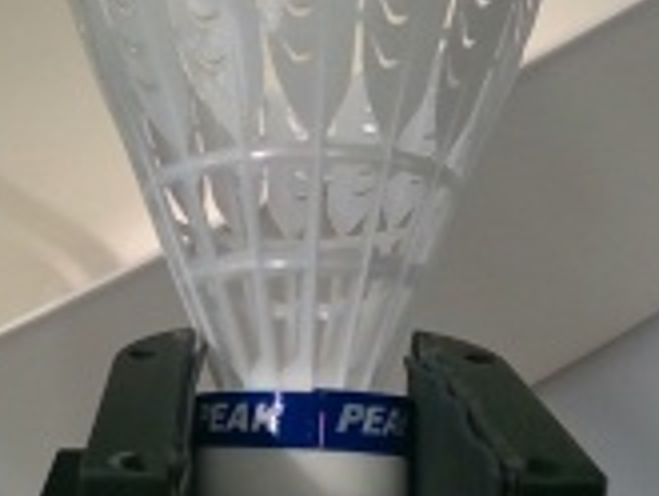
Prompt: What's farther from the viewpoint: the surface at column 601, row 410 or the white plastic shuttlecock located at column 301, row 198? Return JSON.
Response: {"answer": "surface at column 601, row 410"}

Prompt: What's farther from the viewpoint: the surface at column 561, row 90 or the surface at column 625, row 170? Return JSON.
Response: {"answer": "surface at column 625, row 170"}

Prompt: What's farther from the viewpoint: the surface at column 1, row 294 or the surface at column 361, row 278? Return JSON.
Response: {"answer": "surface at column 1, row 294"}

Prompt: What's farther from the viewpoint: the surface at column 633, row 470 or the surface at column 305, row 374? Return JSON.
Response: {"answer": "surface at column 633, row 470"}

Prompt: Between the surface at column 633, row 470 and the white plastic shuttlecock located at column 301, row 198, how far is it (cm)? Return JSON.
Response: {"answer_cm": 23.6}

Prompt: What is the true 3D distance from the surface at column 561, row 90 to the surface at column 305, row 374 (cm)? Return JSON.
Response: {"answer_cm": 14.3}

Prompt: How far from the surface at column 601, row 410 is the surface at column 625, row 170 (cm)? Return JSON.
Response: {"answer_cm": 9.5}

